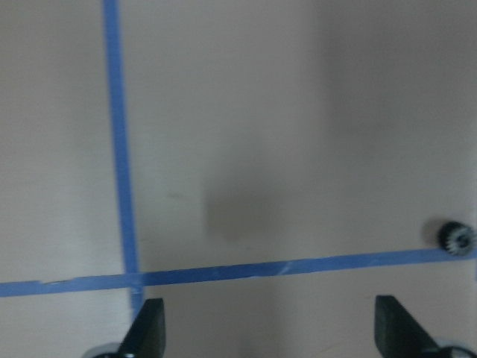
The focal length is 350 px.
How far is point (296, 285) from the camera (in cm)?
24.1
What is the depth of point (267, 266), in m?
0.239
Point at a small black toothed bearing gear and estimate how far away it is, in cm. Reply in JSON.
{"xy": [457, 238], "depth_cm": 23.8}
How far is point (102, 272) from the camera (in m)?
0.237
